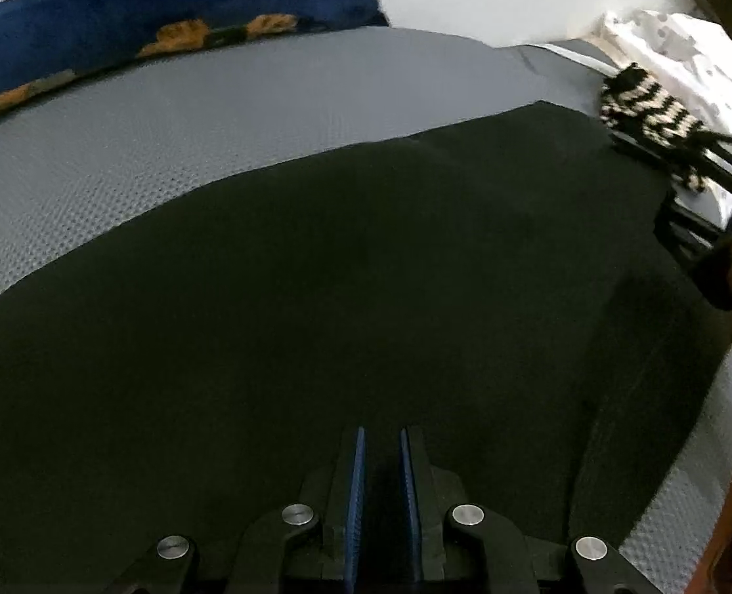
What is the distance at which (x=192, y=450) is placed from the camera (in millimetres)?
133

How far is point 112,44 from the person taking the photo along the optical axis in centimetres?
26.3

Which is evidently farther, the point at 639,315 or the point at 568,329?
the point at 639,315

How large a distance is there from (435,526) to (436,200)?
0.637ft

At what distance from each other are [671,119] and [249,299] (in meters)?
0.792

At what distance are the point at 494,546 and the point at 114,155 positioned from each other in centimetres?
28.7

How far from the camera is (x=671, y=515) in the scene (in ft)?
0.464

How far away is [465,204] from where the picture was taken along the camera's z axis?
24.0 cm

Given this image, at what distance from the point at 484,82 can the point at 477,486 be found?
423 mm

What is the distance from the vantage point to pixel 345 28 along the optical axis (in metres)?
0.416

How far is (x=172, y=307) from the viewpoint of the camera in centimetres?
16.2

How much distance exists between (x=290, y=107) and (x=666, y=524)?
36.0 cm

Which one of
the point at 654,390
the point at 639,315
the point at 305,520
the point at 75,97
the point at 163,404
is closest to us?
the point at 305,520

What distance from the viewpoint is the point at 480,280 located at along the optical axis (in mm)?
205

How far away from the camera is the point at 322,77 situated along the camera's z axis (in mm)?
322

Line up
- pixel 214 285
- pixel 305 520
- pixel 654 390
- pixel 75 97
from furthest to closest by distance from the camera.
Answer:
pixel 75 97
pixel 654 390
pixel 214 285
pixel 305 520

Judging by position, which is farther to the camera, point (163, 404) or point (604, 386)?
point (604, 386)

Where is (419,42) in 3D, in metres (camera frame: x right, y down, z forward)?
(0.065, -0.329, 0.445)

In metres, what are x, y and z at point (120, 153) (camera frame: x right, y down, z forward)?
(-0.162, -0.098, 0.222)

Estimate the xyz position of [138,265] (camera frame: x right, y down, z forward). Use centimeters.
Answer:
(-11.1, -1.7, 17.7)

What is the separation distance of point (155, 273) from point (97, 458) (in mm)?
89

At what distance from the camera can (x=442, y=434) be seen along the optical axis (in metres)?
0.153
